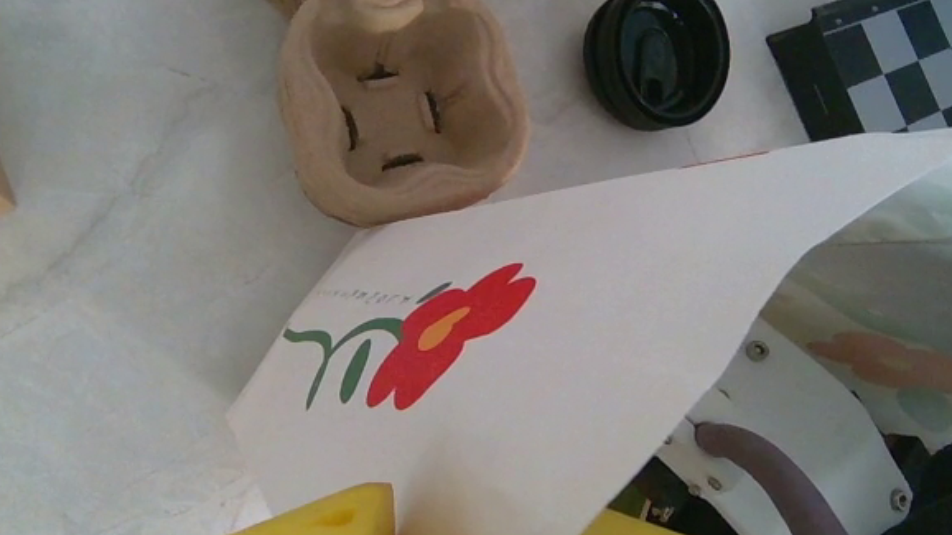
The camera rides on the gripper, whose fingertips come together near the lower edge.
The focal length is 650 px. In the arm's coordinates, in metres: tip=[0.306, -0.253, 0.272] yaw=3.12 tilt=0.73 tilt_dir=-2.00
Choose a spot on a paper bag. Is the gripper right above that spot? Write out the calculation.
Paper bag: pixel (494, 359)
Going straight down, the gripper lands at: (445, 516)
Offset right in the image ≈ 0.011 m
Offset up in the image ≈ 0.022 m
Image right, in the arm's axes = (cos(yaw), sin(yaw)) = (cos(3.12), sin(3.12)) = (-1.000, 0.022)
Image up, in the arm's axes = (-sin(yaw), cos(yaw)) = (-0.022, -1.000)
Move = offset right * image right + offset up * image up = 0.011 * (-1.000, 0.022) + 0.022 * (-0.022, -1.000) = (-0.011, -0.022) m
Goal = tip + move = (0.306, -0.253) + (-0.011, -0.022) = (0.295, -0.275) m
Distance to move = sqrt((-0.011)^2 + (-0.022)^2) = 0.025 m
Lined up (within 0.02 m)? 0.025 >= 0.02, so no
